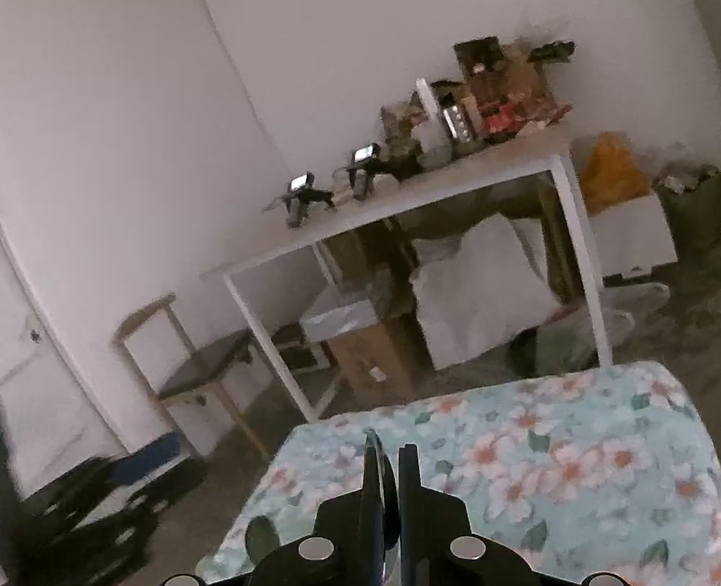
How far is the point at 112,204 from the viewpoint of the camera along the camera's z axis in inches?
71.23

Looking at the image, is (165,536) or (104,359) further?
(104,359)

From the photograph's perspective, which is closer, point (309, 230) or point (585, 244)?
point (585, 244)

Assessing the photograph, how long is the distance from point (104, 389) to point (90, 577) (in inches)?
70.69

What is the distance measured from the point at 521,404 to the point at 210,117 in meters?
2.446

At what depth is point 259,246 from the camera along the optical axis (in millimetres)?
1488

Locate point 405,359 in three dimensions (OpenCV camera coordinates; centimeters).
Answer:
(16.6, 24.7, 161.1)

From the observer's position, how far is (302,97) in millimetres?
2397

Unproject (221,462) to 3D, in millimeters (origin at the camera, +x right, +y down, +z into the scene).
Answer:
(-618, 713, 1738)

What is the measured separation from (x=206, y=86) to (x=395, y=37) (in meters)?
1.132

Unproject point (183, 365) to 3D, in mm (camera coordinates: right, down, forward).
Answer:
(-785, 299, 1816)

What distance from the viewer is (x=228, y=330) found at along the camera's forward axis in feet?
7.028

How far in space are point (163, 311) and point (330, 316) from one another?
0.850m

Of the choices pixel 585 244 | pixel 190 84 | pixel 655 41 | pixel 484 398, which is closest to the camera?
pixel 484 398

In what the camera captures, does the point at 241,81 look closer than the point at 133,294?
No

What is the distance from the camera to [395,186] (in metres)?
1.258

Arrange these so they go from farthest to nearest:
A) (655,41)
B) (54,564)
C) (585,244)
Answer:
(655,41), (585,244), (54,564)

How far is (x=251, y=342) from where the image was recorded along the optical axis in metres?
1.743

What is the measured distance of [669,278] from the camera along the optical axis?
4.804 feet

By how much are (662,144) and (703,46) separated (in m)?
0.593

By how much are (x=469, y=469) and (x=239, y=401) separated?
5.996 ft

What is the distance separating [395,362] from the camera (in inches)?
61.54

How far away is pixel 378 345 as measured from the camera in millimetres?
1552
